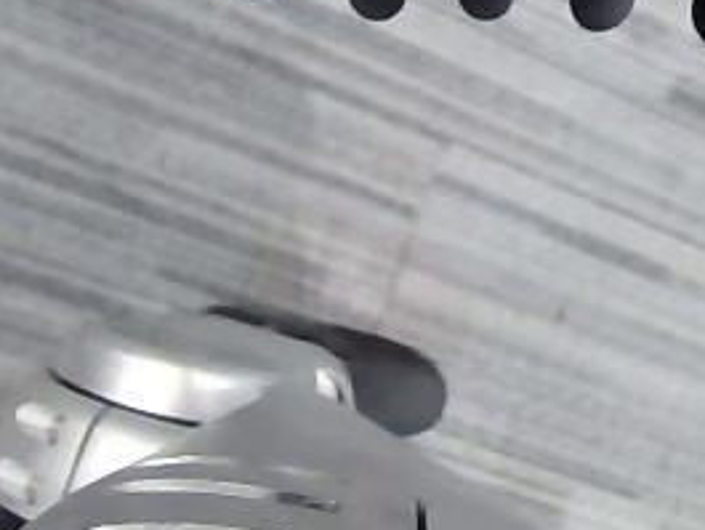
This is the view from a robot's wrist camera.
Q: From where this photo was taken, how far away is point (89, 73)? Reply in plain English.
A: About 554 millimeters.
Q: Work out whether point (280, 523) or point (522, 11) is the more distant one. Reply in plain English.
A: Point (522, 11) lies farther out.
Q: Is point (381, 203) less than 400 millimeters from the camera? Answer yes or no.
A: no
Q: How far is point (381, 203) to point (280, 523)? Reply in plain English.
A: Best guess: 413 millimeters.
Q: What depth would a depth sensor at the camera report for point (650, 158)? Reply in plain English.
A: Its depth is about 596 millimeters.
